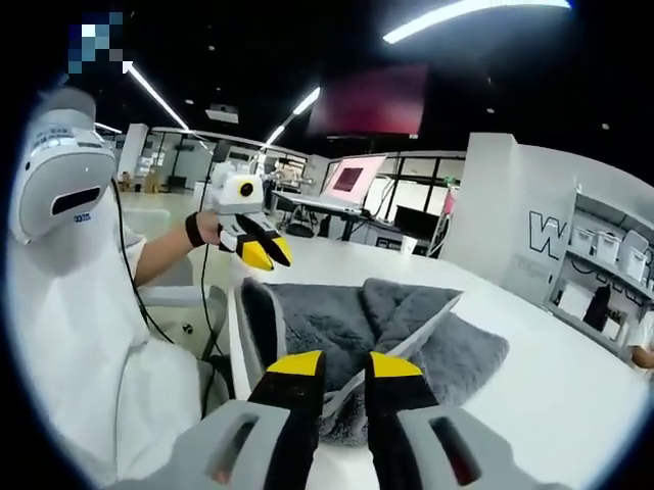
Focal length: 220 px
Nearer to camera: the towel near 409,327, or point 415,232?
The towel near 409,327.
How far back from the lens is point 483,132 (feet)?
7.3 ft.
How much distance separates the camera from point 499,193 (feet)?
6.8 ft.
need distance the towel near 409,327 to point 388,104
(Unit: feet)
2.5 ft.
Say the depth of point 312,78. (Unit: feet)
8.1 ft.
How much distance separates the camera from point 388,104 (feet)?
2.1 ft.
